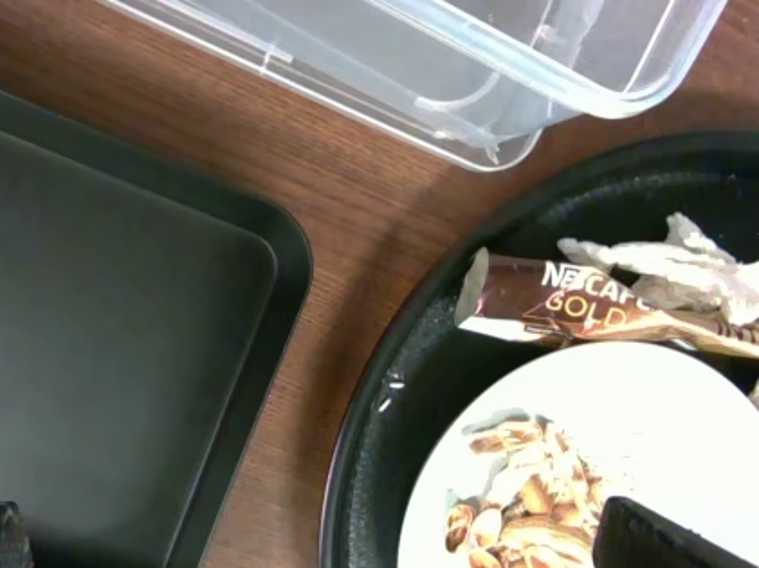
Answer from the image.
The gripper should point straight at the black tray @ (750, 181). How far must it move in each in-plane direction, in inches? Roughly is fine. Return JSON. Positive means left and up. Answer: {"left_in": -8, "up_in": 0}
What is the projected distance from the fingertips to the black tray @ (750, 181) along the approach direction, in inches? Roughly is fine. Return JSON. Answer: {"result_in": 8}
